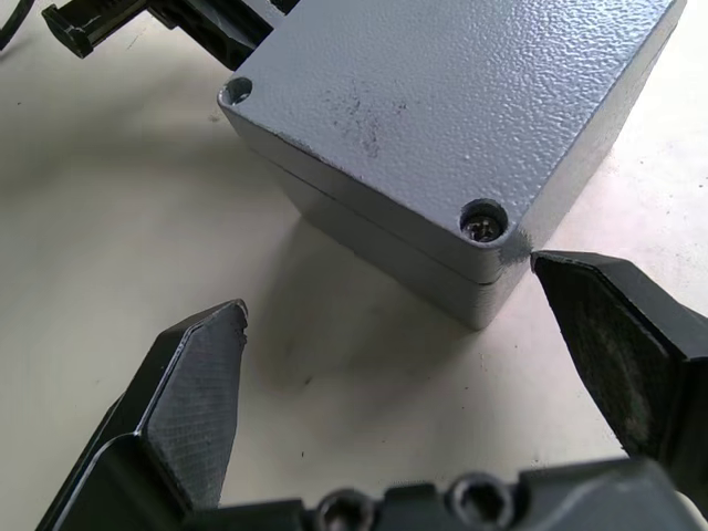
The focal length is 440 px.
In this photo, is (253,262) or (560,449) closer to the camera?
(560,449)

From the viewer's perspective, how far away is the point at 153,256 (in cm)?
15.6

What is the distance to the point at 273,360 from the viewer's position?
13.1 centimetres

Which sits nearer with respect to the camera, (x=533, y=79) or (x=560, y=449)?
(x=533, y=79)

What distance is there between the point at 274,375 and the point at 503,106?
95 mm

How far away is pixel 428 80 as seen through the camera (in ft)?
0.284

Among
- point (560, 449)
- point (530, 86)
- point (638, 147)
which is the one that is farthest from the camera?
point (638, 147)

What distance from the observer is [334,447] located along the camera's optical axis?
4.62 inches

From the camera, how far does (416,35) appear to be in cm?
9.2

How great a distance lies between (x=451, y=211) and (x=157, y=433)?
0.191ft

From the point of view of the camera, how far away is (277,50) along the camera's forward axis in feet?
0.325

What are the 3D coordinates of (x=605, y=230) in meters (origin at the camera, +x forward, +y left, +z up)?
(0.127, -0.075, 0.009)

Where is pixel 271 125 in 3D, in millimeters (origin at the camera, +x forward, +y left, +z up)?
(91, 17, 29)

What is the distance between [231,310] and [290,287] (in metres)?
0.042

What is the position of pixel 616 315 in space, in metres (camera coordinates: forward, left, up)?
(0.071, -0.044, -0.009)

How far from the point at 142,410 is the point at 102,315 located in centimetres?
10.6

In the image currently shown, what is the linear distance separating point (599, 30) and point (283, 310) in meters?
0.108

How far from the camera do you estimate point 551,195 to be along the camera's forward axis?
0.283 feet

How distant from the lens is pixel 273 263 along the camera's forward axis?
146 millimetres

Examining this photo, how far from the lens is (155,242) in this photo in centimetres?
15.8

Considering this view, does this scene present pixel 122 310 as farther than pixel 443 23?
Yes

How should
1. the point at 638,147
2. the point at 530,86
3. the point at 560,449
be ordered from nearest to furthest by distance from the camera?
the point at 530,86
the point at 560,449
the point at 638,147

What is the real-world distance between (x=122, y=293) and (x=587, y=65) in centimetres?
15.4
